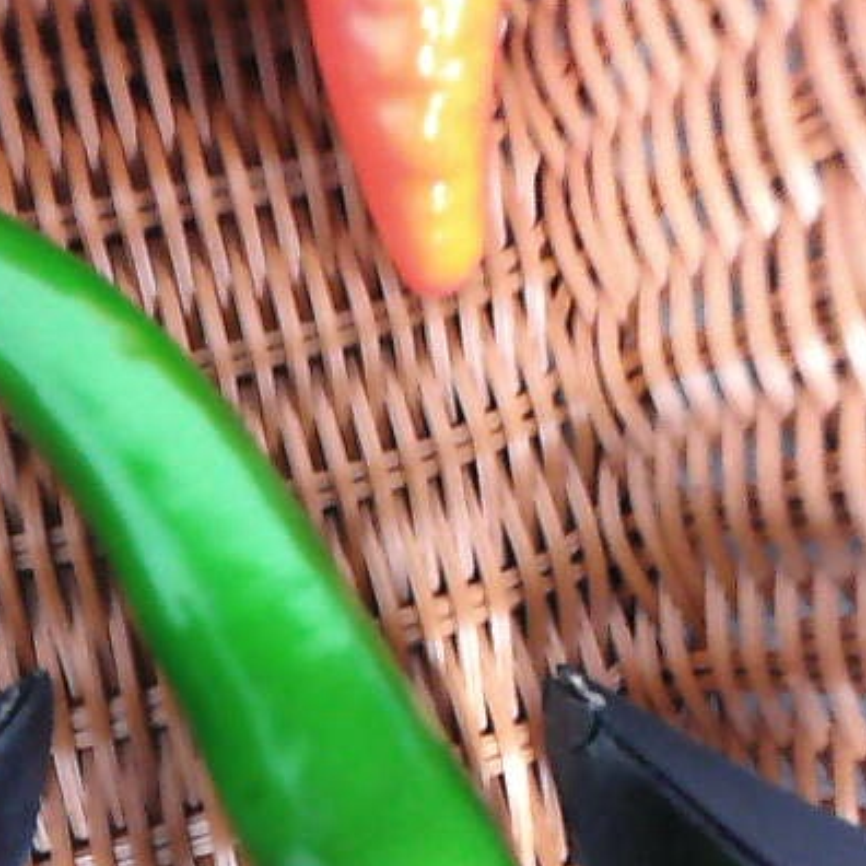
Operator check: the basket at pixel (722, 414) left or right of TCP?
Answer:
Right, that's it.
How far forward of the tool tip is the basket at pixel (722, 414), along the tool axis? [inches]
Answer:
Estimated 0.8 in.
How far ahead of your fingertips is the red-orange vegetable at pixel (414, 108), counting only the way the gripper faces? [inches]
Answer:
It's 0.9 in.
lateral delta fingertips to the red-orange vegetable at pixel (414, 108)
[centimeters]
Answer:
From here, 1.5 cm right.
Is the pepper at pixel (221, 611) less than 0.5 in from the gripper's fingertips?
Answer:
no
